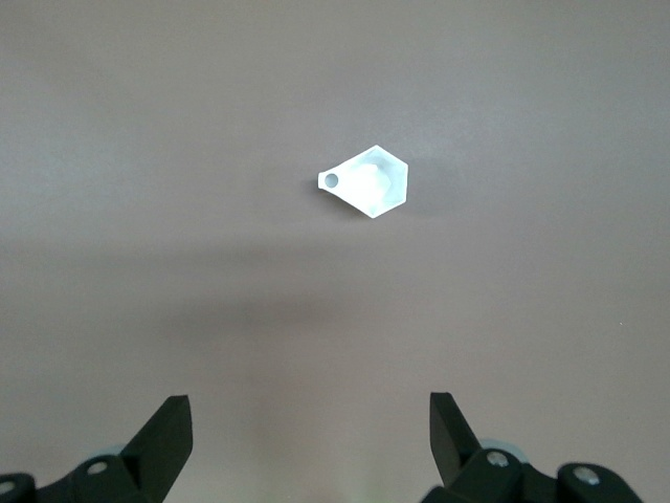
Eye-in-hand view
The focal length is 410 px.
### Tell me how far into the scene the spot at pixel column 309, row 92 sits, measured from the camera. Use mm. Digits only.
575

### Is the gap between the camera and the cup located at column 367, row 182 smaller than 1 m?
yes

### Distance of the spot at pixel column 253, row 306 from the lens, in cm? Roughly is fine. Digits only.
62

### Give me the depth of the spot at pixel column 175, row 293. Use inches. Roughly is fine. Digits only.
25

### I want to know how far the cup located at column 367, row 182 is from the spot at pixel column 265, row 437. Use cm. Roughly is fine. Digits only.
44

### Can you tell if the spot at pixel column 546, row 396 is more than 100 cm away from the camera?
no

